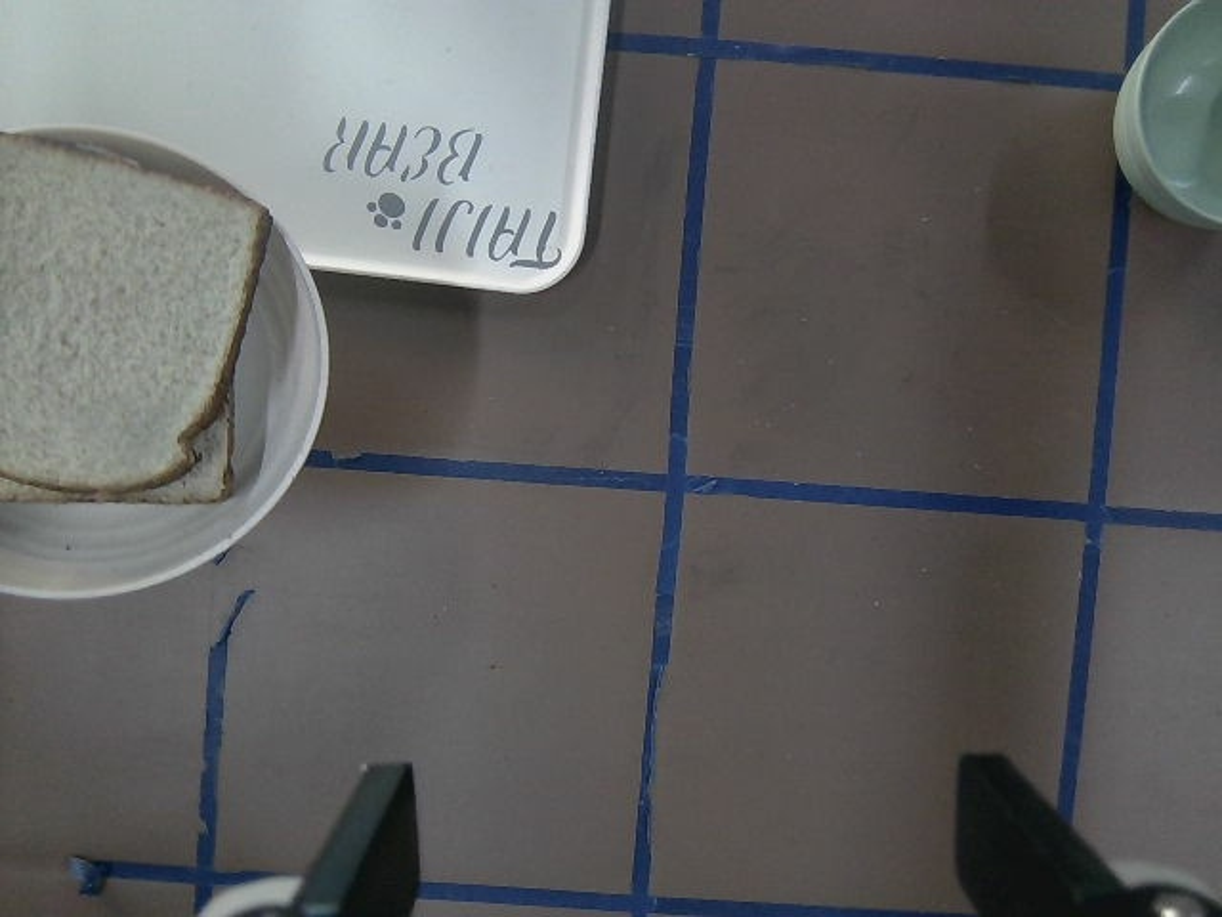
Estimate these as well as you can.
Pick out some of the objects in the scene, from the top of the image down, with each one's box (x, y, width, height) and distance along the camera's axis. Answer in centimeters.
- white plastic tray: [0, 0, 609, 292], 48.2 cm
- light green bowl: [1113, 0, 109, 229], 47.9 cm
- white plate: [0, 128, 328, 470], 39.4 cm
- bread slice: [0, 134, 271, 361], 34.5 cm
- bread slice: [0, 401, 233, 103], 36.4 cm

